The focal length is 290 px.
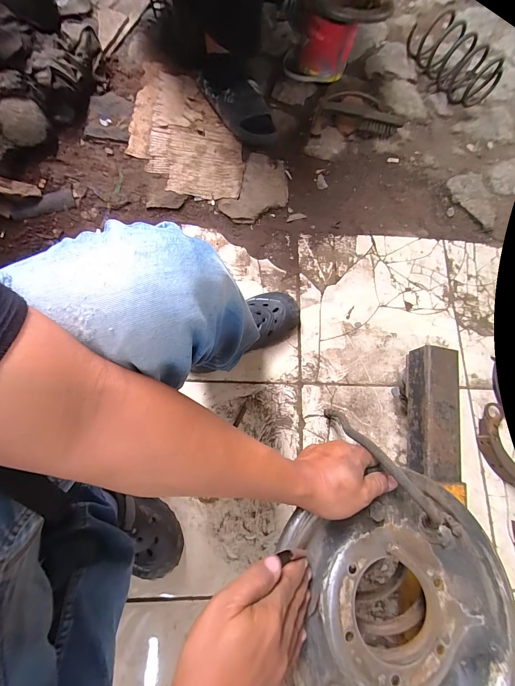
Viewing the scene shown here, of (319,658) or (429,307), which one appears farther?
(429,307)

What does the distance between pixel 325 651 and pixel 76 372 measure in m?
0.364

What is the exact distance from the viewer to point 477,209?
2.472 ft

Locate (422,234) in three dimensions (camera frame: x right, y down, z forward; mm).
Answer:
(434, -287, 754)

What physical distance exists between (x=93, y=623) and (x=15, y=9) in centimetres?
119.0

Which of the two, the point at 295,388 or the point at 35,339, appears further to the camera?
the point at 295,388

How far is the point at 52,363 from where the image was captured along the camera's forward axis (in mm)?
166

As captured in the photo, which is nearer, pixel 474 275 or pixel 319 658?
pixel 319 658

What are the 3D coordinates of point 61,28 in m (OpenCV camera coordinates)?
(-0.474, -0.761, 0.694)

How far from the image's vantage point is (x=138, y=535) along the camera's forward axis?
1.618ft

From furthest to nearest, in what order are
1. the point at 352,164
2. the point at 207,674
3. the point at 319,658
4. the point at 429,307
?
the point at 352,164, the point at 429,307, the point at 319,658, the point at 207,674

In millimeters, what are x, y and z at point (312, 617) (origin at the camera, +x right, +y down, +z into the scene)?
(58, 289, 306)

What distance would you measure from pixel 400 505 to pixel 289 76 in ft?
3.483

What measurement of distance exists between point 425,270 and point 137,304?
0.769m

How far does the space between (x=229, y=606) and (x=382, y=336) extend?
603 millimetres

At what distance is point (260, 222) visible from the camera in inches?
29.27

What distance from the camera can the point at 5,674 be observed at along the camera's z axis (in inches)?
10.04

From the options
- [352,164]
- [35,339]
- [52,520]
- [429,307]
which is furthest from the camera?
[352,164]

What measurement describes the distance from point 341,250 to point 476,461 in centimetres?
57.3

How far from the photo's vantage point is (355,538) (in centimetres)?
32.3

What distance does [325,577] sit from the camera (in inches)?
12.32

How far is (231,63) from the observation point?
71.9 centimetres

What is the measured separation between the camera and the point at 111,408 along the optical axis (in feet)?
0.614
